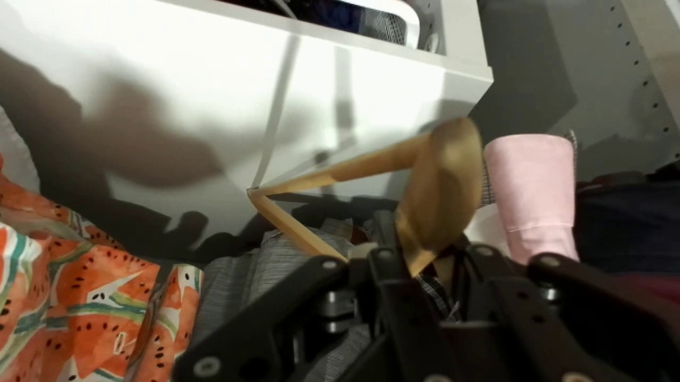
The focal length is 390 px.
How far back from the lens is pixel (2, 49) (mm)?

313

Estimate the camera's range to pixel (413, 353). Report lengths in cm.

7.6

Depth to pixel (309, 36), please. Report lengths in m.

0.287

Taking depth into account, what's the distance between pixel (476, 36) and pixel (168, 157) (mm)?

338

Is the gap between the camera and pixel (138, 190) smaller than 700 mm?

yep

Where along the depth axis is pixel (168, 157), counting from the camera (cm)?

43.1

